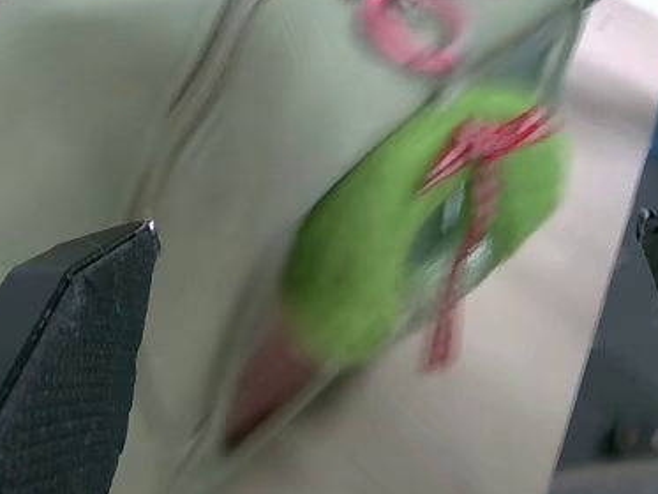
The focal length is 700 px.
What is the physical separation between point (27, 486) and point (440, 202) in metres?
0.10

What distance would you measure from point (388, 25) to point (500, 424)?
0.18m

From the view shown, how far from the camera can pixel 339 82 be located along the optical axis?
0.14 m

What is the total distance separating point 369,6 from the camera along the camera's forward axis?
15.3cm

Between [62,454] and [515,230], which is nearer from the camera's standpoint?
[62,454]

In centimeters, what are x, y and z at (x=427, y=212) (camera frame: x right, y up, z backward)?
(2.1, 0.7, -14.5)

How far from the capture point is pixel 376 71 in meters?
0.14

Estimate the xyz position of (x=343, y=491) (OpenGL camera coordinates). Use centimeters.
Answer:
(0.5, -8.2, -23.9)

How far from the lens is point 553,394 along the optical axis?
290 mm

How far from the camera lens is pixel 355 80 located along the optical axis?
0.14 m

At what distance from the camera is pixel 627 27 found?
2.055 feet

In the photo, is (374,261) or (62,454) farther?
(374,261)

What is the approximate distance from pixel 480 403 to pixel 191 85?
18.6cm

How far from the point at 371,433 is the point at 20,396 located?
0.21 metres

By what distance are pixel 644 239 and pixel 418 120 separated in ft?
0.18

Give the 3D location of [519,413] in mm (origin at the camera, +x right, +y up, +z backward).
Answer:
(76, -66, -279)

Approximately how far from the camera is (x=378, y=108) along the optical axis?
13.8 centimetres

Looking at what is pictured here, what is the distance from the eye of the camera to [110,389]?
0.09 metres

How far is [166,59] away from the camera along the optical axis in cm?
14.7

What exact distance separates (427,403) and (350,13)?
169 millimetres
